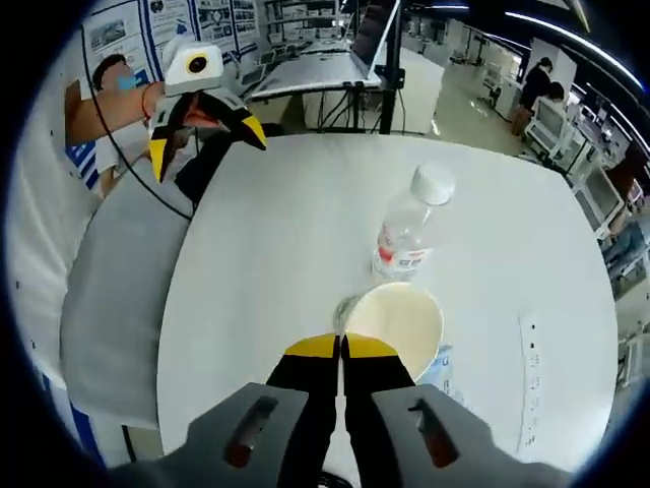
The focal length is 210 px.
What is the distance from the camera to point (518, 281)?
268mm

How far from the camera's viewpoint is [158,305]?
25.7 centimetres

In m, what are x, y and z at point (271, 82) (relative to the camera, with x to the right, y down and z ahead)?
(-0.146, -0.344, 0.374)

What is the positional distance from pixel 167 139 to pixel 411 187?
0.829 feet

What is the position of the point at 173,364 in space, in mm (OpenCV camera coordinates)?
(-237, 185, 200)

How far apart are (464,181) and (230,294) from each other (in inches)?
19.13

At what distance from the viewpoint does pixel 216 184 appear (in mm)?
387

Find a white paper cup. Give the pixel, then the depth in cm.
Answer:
(398,317), 11.8 cm

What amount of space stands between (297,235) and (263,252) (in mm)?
57

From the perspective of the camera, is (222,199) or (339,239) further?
(222,199)

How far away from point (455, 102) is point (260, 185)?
11.754 feet

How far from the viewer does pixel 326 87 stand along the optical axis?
347 millimetres

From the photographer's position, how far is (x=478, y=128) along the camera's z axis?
6.845 ft

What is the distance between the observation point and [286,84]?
34.9 cm

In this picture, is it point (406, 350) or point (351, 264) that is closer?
point (406, 350)

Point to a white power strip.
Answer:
(528, 381)

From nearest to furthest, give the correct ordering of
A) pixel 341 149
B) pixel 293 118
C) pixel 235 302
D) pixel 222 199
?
1. pixel 235 302
2. pixel 222 199
3. pixel 341 149
4. pixel 293 118

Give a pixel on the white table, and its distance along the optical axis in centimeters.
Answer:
[274, 234], 32.0 centimeters

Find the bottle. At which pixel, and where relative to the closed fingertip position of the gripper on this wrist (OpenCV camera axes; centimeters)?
(409, 236), offset (5.0, -5.6, 4.5)

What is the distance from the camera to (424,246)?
0.175m

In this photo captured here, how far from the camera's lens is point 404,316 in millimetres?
118
